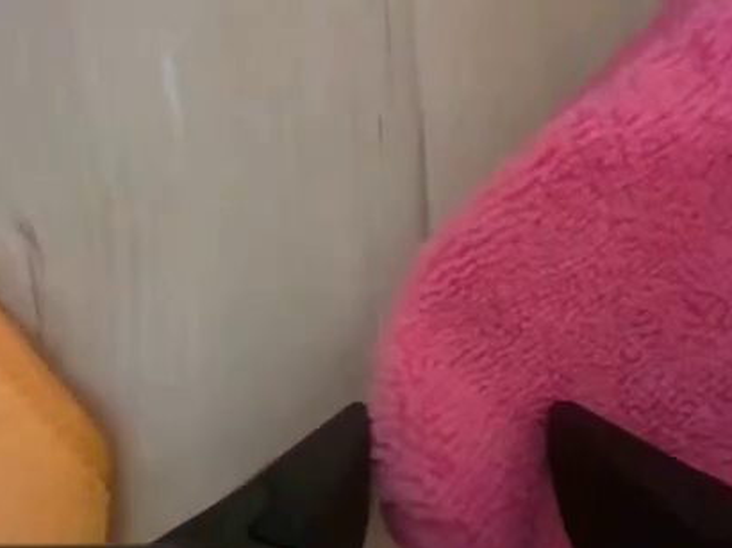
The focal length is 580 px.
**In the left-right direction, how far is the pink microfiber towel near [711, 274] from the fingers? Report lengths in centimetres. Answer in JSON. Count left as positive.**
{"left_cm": -4.2}

